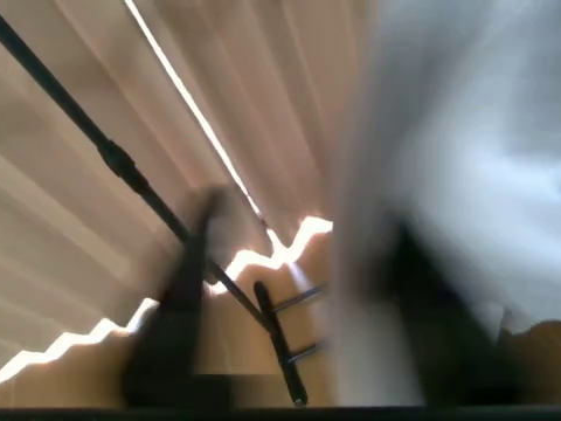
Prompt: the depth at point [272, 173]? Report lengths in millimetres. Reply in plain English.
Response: That's 1016 mm.

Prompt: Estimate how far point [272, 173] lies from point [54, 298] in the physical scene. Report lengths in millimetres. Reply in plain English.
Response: Roughly 760 mm in a straight line.

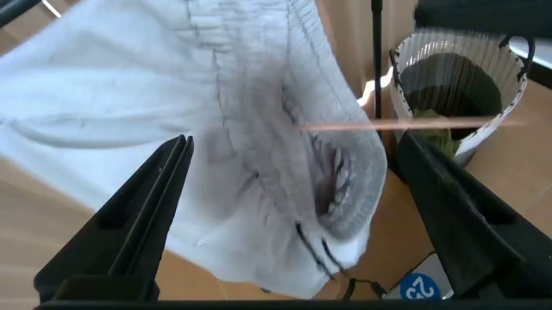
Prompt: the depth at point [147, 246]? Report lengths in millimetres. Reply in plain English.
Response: That's 111 mm.

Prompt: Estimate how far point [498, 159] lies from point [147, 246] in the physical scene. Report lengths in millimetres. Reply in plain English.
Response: Roughly 1263 mm in a straight line.

